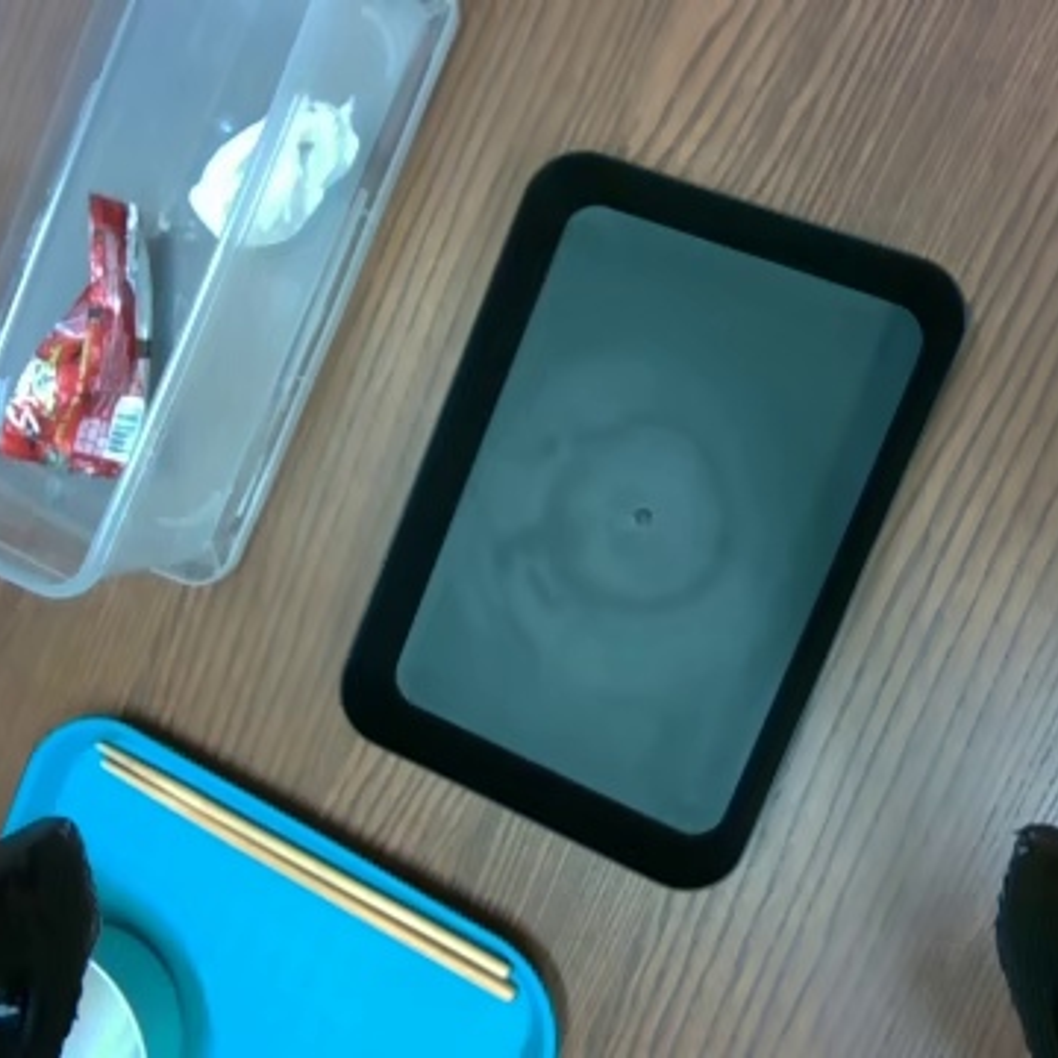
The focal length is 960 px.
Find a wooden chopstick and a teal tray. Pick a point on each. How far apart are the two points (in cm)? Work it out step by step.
Wooden chopstick: pixel (318, 877), depth ≈ 46.2 cm
Teal tray: pixel (304, 985), depth ≈ 47.0 cm
Offset in the image plane ≈ 5.8 cm
Depth offset = 47.0 - 46.2 = 0.8 cm
Straight-line distance = √(offset in the image plane² + depth offset²) = √(5.8² + 0.8²) = 5.9 cm
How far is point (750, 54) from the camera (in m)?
0.419
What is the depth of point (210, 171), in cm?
43.4
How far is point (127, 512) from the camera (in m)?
0.380
